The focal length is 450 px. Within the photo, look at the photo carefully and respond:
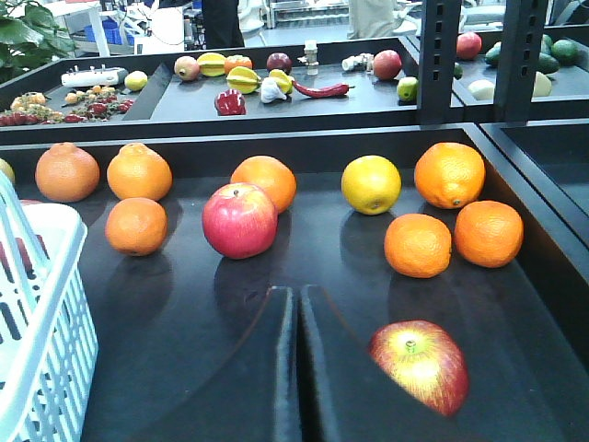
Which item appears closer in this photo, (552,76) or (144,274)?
(144,274)

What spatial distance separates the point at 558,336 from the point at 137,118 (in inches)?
37.91

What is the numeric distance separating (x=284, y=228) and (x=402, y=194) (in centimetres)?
20.0

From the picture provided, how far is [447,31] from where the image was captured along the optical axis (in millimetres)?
724

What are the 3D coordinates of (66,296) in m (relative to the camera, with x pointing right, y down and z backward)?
(-0.179, 0.068, -0.370)

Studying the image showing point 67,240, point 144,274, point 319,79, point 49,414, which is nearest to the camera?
point 49,414

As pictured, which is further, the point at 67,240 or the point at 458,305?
the point at 458,305

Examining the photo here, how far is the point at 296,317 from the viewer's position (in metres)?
0.104

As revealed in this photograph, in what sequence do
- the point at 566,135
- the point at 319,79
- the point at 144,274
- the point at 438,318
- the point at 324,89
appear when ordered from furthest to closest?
the point at 319,79
the point at 324,89
the point at 566,135
the point at 144,274
the point at 438,318

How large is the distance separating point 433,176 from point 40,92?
1.351 meters

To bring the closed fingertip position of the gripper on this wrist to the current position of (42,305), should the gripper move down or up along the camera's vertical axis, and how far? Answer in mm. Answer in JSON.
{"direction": "down", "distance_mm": 31}

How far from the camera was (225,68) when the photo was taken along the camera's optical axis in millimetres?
1447

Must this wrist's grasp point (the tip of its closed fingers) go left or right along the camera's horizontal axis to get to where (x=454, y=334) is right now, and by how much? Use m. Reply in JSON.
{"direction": "right", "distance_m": 0.156}

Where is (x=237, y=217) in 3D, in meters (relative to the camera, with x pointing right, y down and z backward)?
(-0.067, 0.010, -0.555)

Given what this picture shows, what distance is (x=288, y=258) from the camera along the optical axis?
23.48 inches

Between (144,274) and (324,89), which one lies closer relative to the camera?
(144,274)

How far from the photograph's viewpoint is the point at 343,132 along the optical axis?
0.793m

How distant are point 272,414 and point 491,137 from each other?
0.729 meters

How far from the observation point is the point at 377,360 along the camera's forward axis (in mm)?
347

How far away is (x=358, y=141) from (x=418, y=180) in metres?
0.157

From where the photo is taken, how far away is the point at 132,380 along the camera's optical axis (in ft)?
1.444

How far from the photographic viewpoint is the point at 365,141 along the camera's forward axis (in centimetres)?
78.8

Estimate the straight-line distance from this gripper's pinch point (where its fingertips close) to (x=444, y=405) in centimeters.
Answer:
25.9

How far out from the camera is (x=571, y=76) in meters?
1.225

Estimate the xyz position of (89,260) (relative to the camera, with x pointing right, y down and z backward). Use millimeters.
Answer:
(-274, 67, -629)

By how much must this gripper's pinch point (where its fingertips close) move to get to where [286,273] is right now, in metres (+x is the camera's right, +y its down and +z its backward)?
(-0.009, 0.048, -0.446)

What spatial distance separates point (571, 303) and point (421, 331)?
17.7 centimetres
